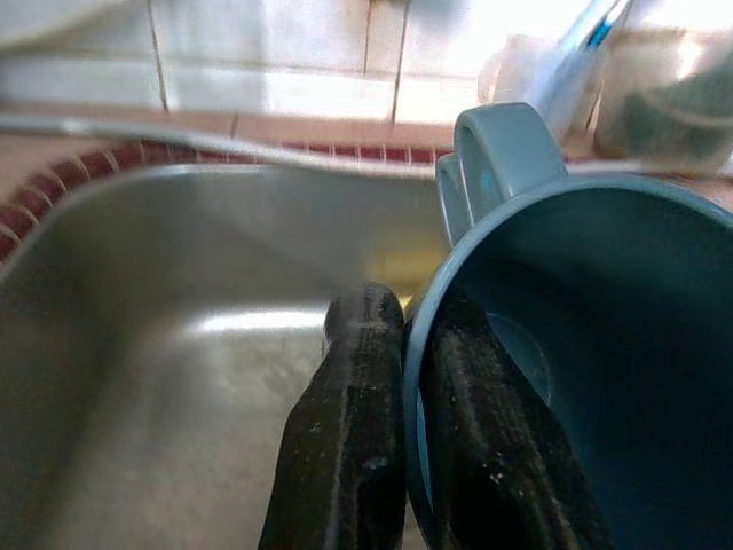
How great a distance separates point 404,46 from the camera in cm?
37.3

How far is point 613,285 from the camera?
117mm

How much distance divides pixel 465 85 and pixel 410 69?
51 millimetres

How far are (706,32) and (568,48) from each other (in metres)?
0.171

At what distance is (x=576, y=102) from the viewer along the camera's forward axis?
357mm

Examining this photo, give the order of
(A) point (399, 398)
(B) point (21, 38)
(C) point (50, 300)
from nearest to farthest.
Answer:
(A) point (399, 398) < (C) point (50, 300) < (B) point (21, 38)

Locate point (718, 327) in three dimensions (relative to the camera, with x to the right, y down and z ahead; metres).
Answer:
(0.072, 0.011, 0.093)

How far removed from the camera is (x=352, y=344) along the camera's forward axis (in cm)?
7.1

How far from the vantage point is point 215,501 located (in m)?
0.284

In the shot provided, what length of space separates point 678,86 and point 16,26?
1.512 feet

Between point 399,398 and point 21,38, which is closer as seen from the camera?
point 399,398

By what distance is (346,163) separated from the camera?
12.94 inches

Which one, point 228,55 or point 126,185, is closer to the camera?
point 126,185

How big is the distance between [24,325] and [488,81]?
1.173 feet

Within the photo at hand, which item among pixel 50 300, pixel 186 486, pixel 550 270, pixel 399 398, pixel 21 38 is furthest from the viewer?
pixel 21 38

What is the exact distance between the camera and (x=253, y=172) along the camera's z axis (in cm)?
32.2

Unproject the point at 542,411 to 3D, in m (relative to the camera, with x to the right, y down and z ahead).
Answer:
(0.023, 0.019, 0.062)

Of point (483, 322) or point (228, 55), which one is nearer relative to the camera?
point (483, 322)

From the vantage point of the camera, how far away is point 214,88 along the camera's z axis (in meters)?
0.367

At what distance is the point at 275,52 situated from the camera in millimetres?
360

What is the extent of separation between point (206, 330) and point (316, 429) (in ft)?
1.078

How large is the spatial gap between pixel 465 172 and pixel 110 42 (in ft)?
1.105

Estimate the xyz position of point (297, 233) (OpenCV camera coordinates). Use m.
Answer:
(-0.056, -0.030, 0.356)
